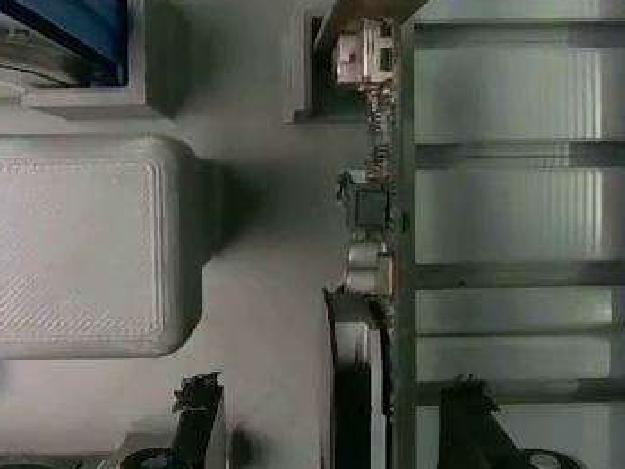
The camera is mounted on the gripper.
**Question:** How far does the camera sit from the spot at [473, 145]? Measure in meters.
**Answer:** 0.232m.

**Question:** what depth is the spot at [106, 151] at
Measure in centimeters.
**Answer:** 8.6cm.

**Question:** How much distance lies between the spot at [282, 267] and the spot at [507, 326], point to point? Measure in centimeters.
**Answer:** 7.8cm.

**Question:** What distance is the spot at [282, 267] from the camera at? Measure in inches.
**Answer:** 9.1in.

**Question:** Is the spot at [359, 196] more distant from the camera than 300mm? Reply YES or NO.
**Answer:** NO.

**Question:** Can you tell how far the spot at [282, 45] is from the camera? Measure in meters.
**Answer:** 0.224m.

